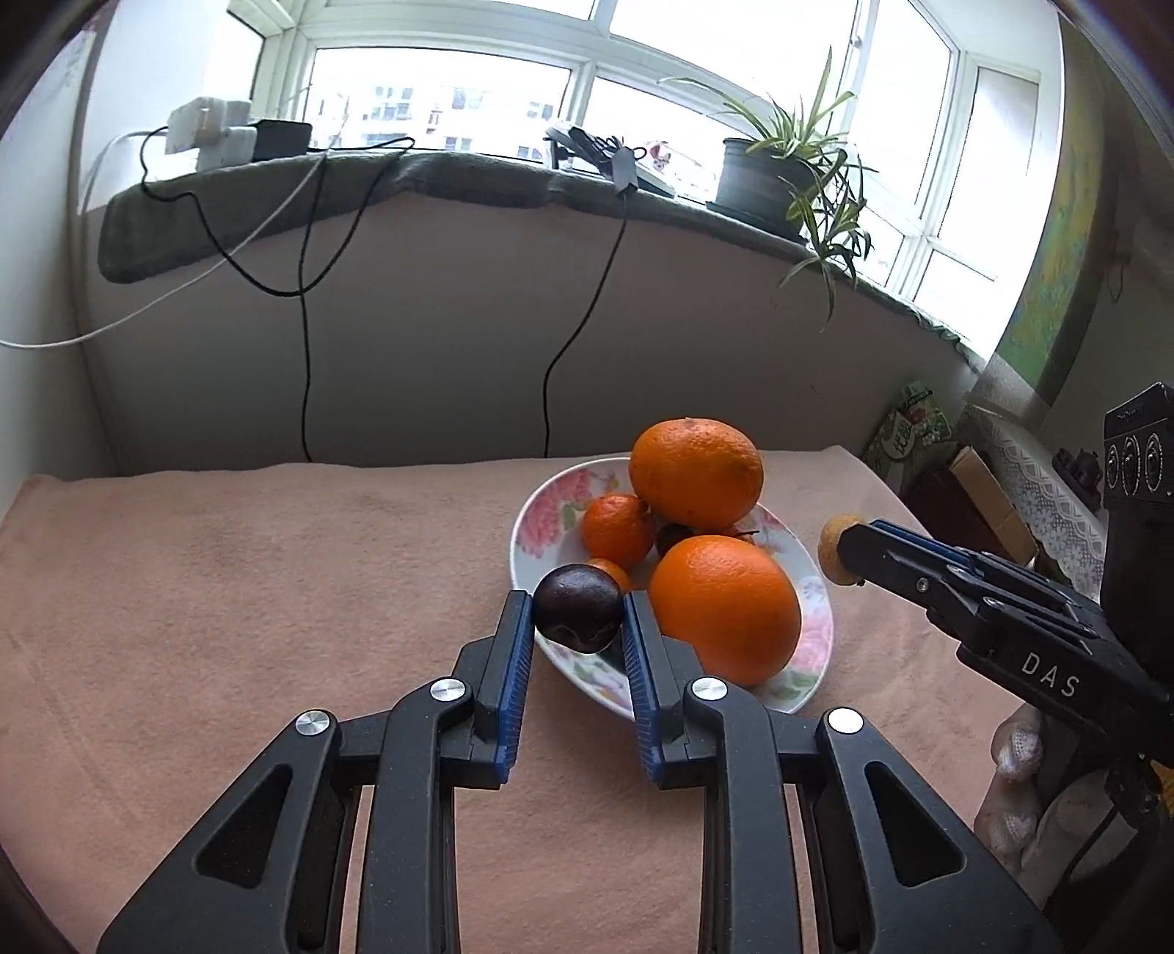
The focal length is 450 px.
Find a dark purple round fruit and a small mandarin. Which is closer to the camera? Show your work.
Dark purple round fruit: pixel (578, 606), depth ≈ 11.2 cm
Small mandarin: pixel (617, 529), depth ≈ 22.6 cm
Comparison: 11.2 < 22.6
Closer: dark purple round fruit
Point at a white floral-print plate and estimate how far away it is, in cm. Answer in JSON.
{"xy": [547, 514], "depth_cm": 23.8}
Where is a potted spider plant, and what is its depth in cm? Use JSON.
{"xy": [793, 169], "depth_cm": 36.5}
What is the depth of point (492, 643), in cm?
9.5
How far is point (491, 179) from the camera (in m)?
0.298
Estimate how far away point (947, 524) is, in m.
0.630
